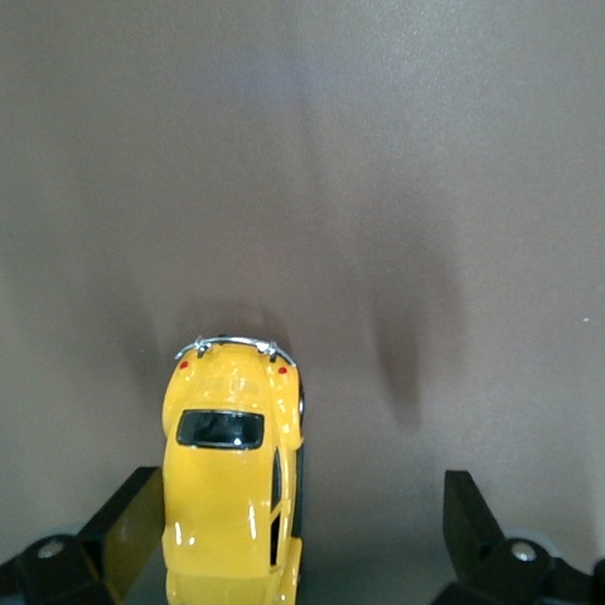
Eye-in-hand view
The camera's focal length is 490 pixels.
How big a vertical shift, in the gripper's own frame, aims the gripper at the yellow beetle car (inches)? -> 1.1 in up
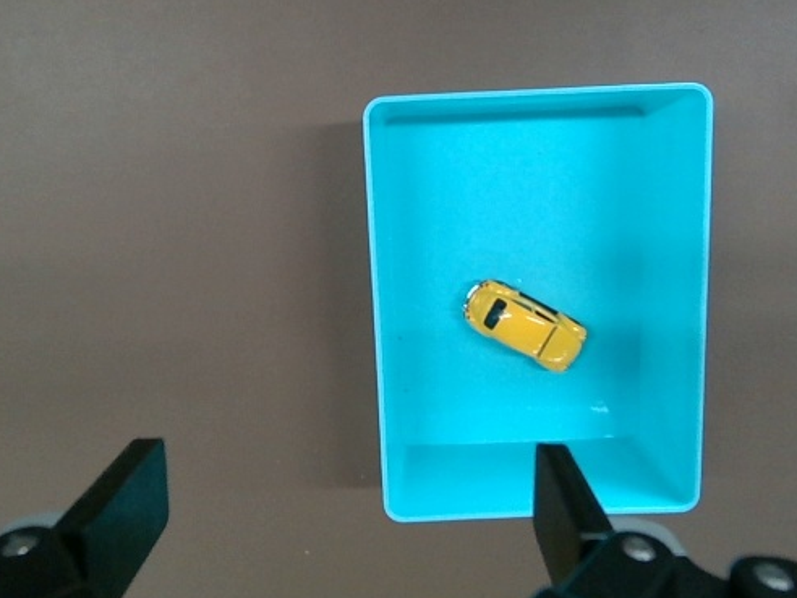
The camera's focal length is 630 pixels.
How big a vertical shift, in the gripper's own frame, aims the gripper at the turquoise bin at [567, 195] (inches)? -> 1.8 in up
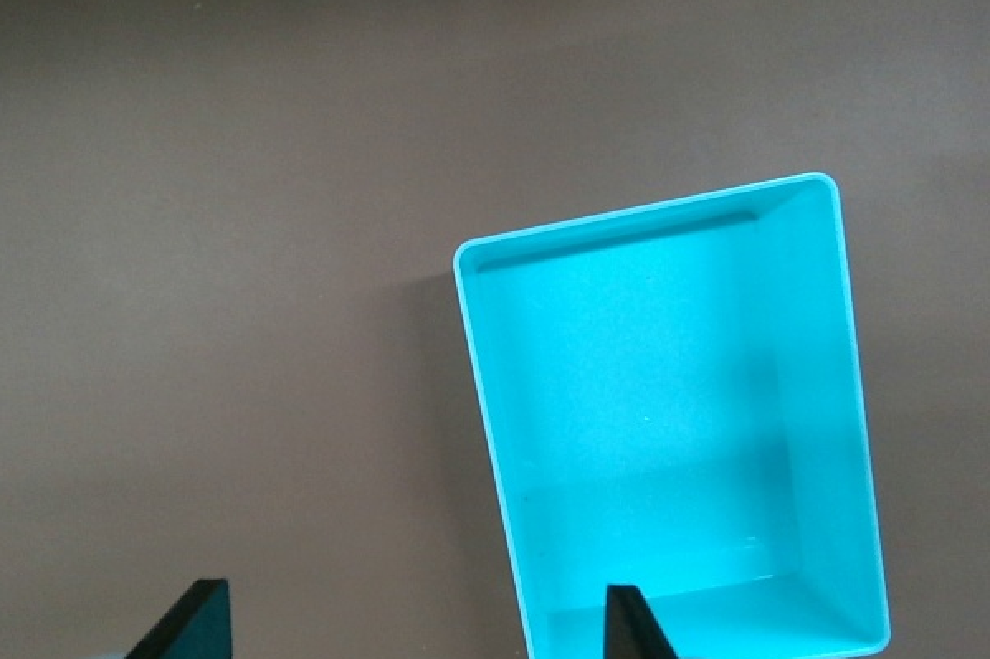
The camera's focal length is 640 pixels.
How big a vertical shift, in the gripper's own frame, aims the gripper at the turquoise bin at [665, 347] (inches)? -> 1.3 in up
